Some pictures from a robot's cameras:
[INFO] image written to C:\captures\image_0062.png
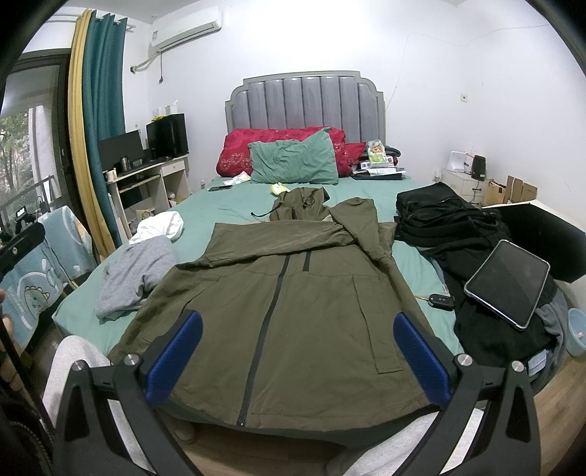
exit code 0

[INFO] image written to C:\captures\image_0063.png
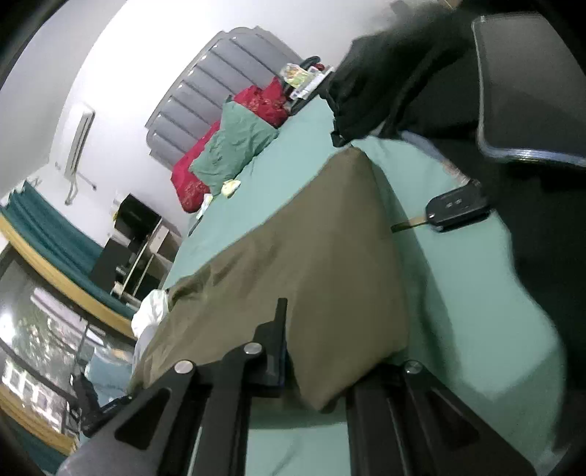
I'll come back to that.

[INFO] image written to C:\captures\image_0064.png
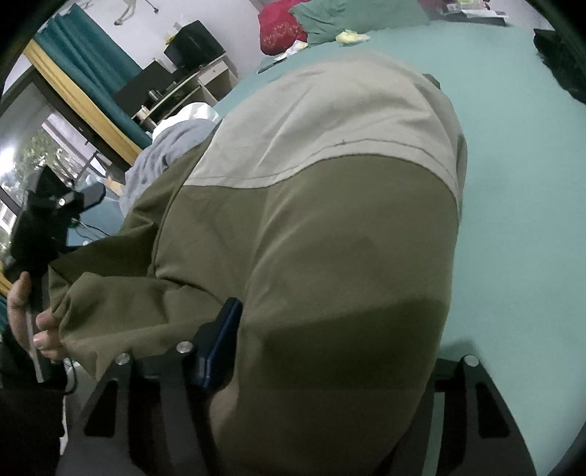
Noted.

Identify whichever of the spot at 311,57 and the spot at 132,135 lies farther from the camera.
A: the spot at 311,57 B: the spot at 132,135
B
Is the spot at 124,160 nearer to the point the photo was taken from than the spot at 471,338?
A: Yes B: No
B
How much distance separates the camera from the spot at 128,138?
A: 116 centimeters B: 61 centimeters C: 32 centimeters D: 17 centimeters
A
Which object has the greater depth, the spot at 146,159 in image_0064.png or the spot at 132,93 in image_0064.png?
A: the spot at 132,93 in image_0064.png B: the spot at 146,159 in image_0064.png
A
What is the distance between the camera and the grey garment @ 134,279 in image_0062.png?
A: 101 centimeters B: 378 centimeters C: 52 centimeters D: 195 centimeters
C
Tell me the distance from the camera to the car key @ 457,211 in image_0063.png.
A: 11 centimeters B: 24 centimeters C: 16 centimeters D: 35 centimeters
C
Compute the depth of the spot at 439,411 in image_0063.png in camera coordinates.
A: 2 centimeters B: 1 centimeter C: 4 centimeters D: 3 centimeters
C
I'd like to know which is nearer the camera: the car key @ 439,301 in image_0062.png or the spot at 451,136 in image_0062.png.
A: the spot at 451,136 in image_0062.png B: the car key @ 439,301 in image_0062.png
B
